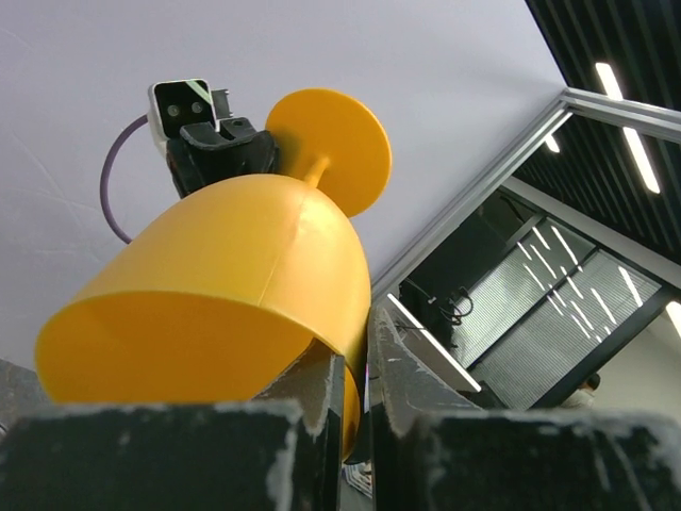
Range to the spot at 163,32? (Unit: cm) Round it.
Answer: 59
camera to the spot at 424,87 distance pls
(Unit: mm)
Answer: 730
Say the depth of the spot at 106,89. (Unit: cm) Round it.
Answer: 61
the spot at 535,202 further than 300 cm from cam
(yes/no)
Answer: yes
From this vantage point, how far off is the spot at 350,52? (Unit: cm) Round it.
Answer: 67
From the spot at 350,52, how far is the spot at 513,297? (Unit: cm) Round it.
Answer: 424
